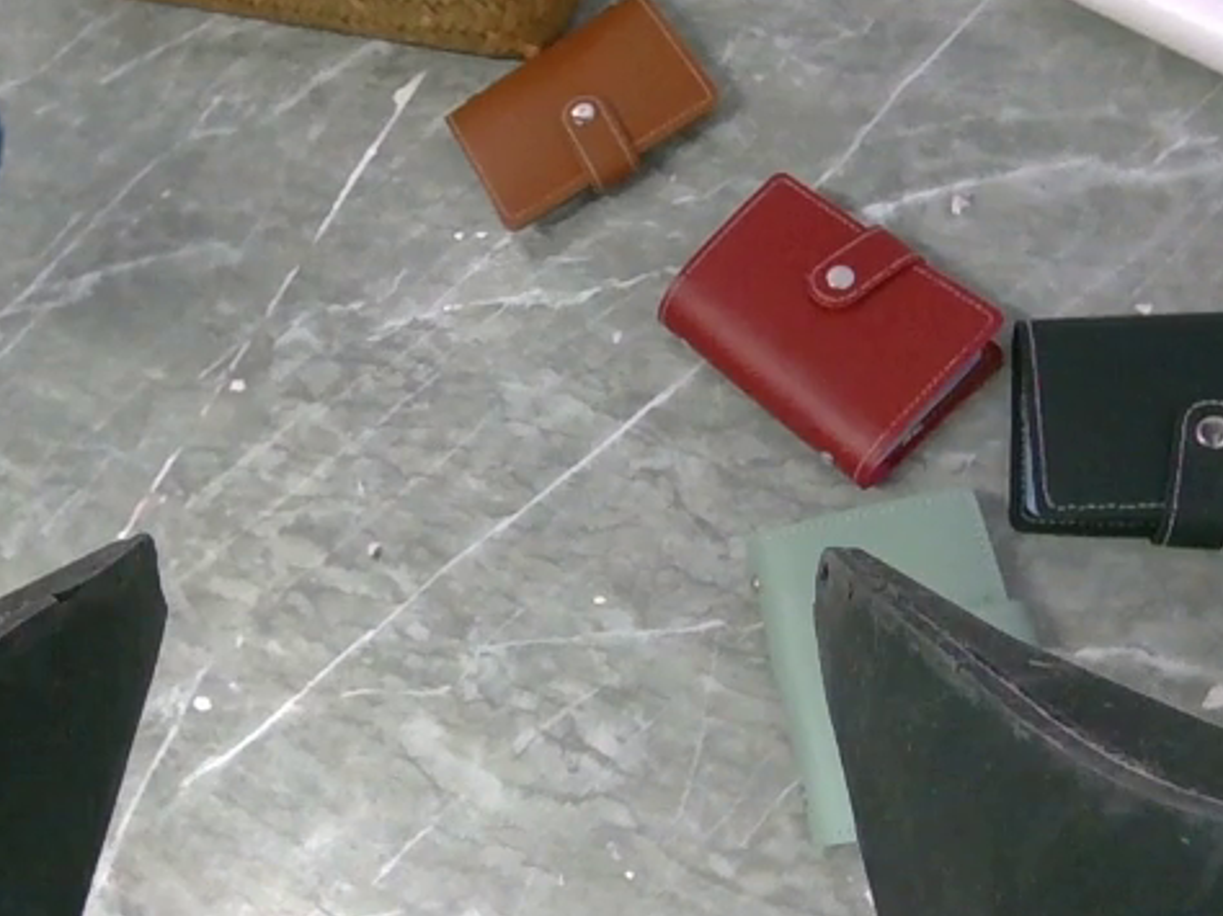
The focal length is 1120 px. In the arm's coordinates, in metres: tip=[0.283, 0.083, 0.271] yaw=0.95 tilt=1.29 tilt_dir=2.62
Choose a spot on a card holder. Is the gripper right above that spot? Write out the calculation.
Card holder: pixel (1208, 424)
Where the gripper would land: (775, 772)
Gap right in the image ≈ 0.146 m
Gap up in the image ≈ 0.096 m
Image right, in the arm's axes = (cos(yaw), sin(yaw)) = (cos(0.95), sin(0.95)) = (0.582, 0.813)
Image up, in the arm's axes = (-sin(yaw), cos(yaw)) = (-0.813, 0.582)
Move = gap right × image right + gap up × image up = 0.146 × (0.582, 0.813) + 0.096 × (-0.813, 0.582) = (0.007, 0.175) m
New position = tip + move = (0.283, 0.083) + (0.007, 0.175) = (0.290, 0.258) m
Length of the move = √(0.007² + 0.175²) = 0.175 m
Lined up (within 0.02 m)? 0.175 ≥ 0.02, so no
